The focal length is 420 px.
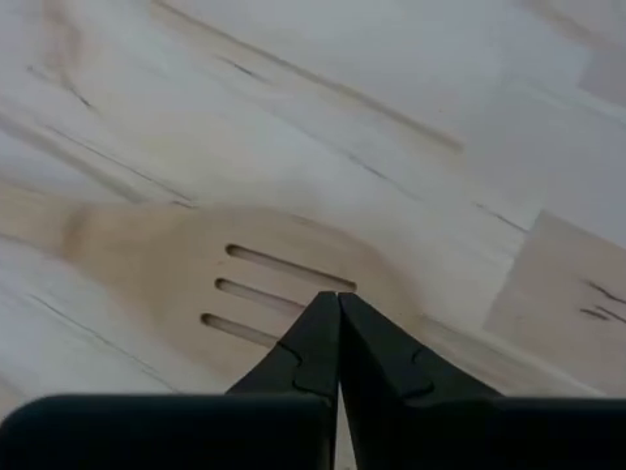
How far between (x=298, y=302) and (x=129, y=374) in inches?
2.49

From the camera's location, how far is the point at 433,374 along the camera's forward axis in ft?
0.208

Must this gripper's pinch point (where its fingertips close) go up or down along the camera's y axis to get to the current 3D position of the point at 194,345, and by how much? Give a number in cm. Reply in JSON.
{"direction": "down", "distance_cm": 1.8}

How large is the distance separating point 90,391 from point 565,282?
0.534 ft

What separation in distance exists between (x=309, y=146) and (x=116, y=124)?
75 millimetres

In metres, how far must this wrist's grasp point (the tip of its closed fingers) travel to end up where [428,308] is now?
0.044

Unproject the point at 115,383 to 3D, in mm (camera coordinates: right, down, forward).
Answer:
(-68, 51, 143)

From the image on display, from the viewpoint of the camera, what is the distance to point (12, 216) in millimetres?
156

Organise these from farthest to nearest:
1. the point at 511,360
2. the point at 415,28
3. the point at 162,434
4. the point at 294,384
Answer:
the point at 415,28 > the point at 511,360 > the point at 294,384 > the point at 162,434

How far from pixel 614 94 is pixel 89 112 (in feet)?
0.620

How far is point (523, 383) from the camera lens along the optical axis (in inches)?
5.28

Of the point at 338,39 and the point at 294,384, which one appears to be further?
the point at 338,39

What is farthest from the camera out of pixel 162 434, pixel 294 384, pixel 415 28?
pixel 415 28

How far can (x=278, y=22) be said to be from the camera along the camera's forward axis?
160mm

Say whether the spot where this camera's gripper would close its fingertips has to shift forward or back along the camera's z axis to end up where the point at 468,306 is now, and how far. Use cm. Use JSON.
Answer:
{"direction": "forward", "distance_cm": 3.0}

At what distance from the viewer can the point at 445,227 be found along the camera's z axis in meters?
0.144

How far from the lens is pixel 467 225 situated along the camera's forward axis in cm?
14.3

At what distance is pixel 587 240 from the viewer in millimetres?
140

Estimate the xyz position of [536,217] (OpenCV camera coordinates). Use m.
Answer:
(0.074, -0.006, 0.142)

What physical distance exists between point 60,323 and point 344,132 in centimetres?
12.2

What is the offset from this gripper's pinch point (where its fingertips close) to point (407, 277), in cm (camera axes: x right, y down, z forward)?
(2.5, -0.5, 3.3)

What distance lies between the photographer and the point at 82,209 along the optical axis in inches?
6.07

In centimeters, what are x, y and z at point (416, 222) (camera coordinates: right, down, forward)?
(3.5, -0.4, 14.5)

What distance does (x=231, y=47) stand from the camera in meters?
0.160

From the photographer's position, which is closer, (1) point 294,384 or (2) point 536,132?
(1) point 294,384

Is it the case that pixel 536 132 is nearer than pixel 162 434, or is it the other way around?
pixel 162 434

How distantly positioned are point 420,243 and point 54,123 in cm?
14.5
